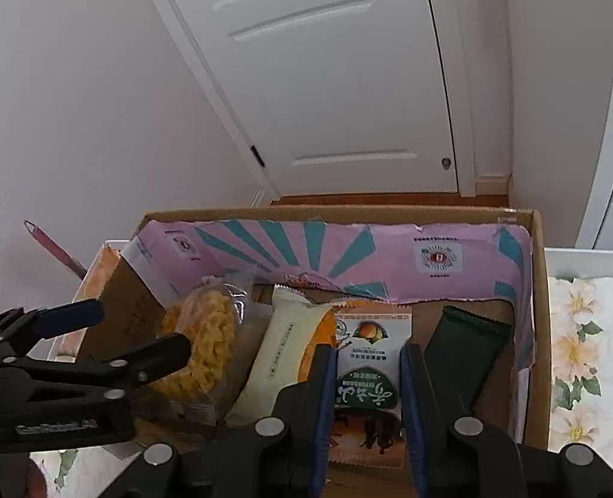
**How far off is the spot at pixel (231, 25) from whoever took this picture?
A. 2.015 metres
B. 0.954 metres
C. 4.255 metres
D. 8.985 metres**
B

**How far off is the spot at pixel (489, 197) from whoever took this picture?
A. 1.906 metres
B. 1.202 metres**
B

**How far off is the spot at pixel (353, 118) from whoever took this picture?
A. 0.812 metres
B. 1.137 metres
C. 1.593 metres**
B

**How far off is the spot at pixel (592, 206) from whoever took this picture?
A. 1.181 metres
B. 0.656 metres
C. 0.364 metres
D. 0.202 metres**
D

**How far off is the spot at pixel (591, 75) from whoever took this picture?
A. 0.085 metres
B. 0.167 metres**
B

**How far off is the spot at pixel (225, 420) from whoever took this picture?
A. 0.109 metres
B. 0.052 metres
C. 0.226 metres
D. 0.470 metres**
C

